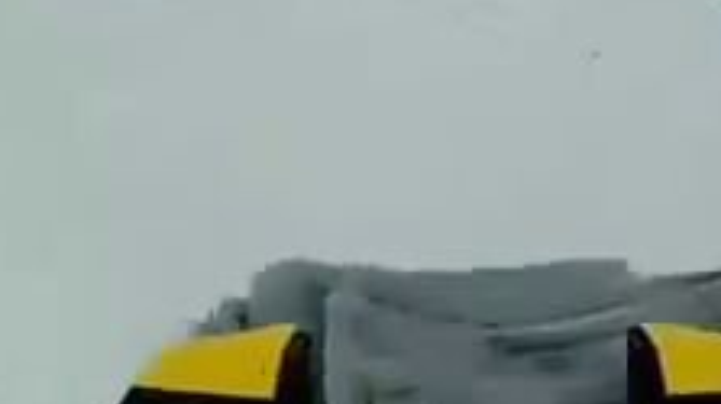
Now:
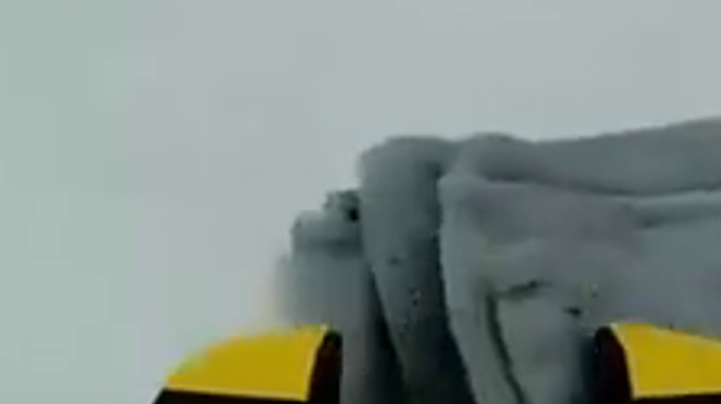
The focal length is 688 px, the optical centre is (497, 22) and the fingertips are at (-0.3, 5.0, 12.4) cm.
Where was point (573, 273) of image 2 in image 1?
[441, 389]
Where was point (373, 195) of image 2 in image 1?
[263, 305]
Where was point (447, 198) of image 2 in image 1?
[331, 314]
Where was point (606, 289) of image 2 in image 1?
out of view
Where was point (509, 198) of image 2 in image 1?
[380, 321]
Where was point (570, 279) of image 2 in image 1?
[439, 393]
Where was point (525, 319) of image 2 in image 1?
out of view
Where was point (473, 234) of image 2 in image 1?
[351, 347]
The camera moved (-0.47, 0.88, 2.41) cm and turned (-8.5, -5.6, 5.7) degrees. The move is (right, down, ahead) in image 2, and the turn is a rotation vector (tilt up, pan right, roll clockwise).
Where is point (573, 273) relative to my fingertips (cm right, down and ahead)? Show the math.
Same point in image 1: (441, 389)
Lens distortion: too large to triangulate
Depth by eye ≈ 13.5 cm
Right of the camera ≈ 1.6 cm
Down from the camera ≈ 5.2 cm
Offset = (right, down, depth) - fingertips = (1.6, 5.2, 13.5) - (-0.3, 5.0, 12.4) = (1.9, 0.2, 1.1) cm
Between the fingers? maybe
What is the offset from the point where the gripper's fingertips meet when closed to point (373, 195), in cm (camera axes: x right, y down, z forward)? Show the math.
Same point in image 1: (263, 305)
Lens distortion: too large to triangulate
Depth by eye ≈ 14.9 cm
Right of the camera ≈ -2.8 cm
Down from the camera ≈ 3.9 cm
Offset = (right, down, depth) - fingertips = (-2.8, 3.9, 14.9) - (-0.3, 5.0, 12.4) = (-2.5, -1.1, 2.5) cm
Between the fingers? no
